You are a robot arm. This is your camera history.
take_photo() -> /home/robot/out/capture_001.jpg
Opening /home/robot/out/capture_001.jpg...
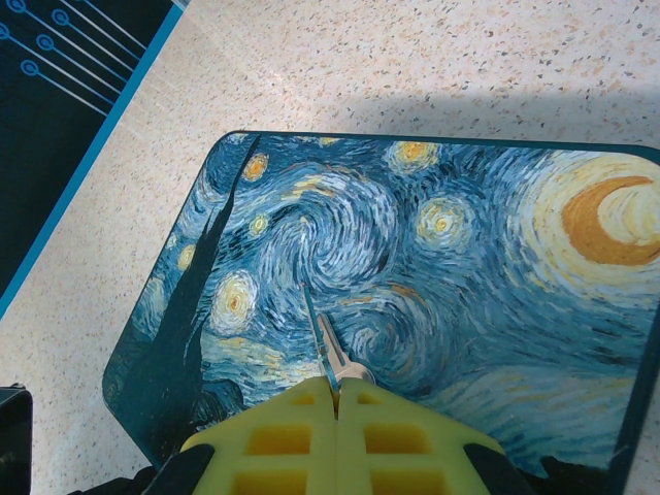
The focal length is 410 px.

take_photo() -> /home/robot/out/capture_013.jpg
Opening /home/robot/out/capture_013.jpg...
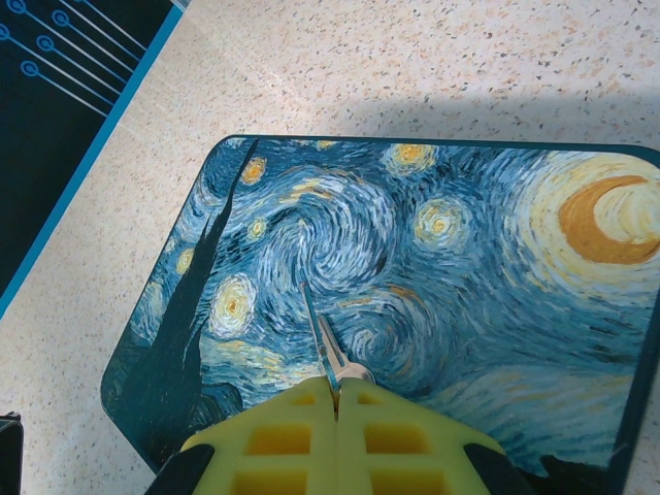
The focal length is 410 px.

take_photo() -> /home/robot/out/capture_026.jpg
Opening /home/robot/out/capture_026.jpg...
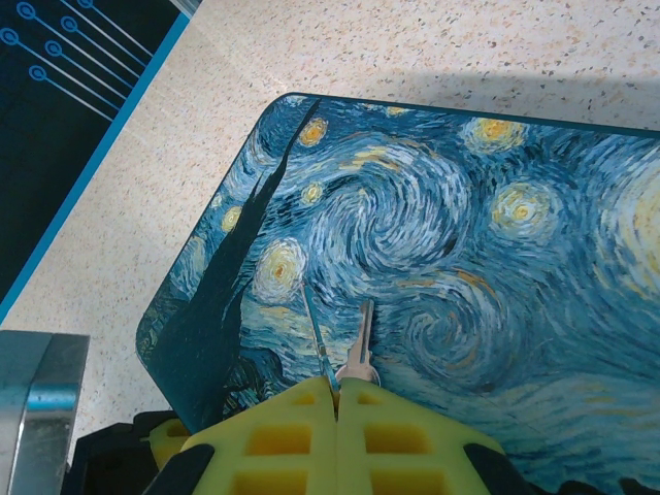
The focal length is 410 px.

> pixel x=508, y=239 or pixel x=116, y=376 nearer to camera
pixel x=508, y=239
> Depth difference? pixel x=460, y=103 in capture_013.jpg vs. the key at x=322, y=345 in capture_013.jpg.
about 4.1 inches
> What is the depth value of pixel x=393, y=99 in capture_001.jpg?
about 9.4 inches
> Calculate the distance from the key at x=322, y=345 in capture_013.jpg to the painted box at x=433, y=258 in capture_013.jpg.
about 1.5 inches
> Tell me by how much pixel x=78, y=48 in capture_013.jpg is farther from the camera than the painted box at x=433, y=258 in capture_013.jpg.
about 16.5 inches
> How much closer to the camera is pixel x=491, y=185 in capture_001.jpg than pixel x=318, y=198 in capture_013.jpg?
1.2 inches
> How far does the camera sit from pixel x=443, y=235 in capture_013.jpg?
about 3.9 inches
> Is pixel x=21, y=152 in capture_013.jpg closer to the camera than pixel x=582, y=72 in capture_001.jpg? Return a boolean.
false
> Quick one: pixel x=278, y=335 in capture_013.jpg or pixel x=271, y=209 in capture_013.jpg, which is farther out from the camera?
pixel x=271, y=209 in capture_013.jpg
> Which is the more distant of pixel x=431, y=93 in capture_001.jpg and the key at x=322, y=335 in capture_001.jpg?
pixel x=431, y=93 in capture_001.jpg
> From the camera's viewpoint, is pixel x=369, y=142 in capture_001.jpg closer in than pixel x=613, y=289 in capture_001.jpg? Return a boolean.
false
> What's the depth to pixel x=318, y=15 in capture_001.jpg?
about 12.7 inches
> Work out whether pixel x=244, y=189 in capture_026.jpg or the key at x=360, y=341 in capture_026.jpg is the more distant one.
pixel x=244, y=189 in capture_026.jpg
